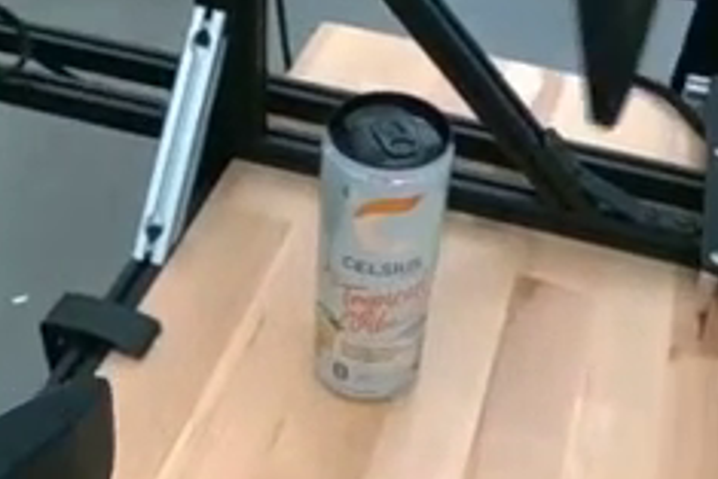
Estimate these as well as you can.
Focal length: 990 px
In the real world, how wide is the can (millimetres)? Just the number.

52

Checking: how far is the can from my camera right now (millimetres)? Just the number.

426

